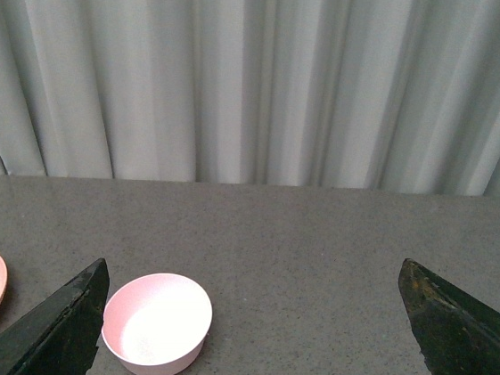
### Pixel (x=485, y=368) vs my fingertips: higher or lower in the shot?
Lower.

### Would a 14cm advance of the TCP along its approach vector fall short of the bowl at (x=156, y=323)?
Yes.

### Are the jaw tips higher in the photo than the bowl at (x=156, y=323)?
Yes.

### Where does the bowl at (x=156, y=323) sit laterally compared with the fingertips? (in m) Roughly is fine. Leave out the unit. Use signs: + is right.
-0.08

